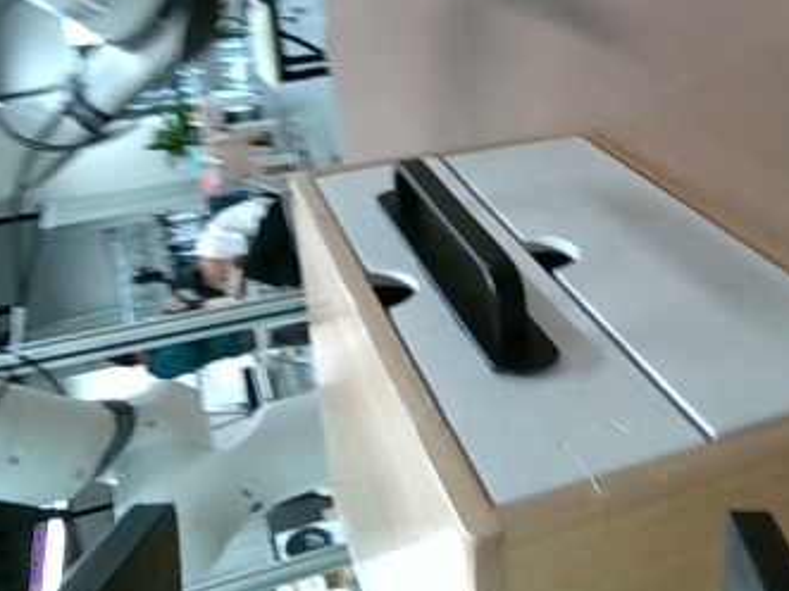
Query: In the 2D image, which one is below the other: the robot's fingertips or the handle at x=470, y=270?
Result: the robot's fingertips
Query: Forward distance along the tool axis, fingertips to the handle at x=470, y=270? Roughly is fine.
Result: 24 cm
